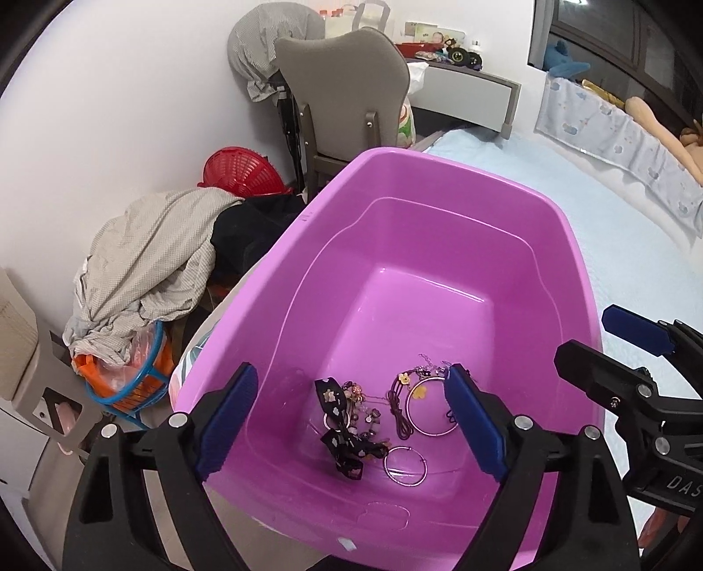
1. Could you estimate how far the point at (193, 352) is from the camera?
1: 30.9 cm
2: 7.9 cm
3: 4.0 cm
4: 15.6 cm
1
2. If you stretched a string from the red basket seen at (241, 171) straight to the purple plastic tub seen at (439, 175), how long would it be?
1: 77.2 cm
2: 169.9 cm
1
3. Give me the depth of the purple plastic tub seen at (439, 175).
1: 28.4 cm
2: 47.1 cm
1
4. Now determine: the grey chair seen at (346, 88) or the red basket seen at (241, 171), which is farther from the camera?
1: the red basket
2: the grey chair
1
